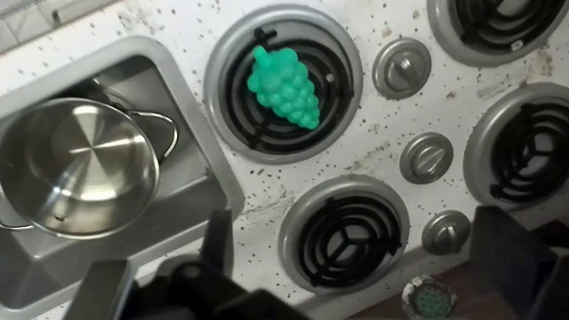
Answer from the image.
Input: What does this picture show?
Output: A robot's gripper is above a speckled white toy-like kitchen with a stove, a green grape-shaped object on a burner, and a shiny pot in a gray sink.
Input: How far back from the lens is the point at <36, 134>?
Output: 14.3 in.
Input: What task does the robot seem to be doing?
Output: It may be about to move the object on the burner or the item in the sink, but the exact task isn't clear.
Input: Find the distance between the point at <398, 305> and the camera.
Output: I'd say 18.7 in.
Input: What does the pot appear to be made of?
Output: Shiny metal, likely stainless steel
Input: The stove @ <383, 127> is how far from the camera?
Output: 15.6 in from the camera.
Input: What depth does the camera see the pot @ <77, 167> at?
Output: The depth is 15.1 in.
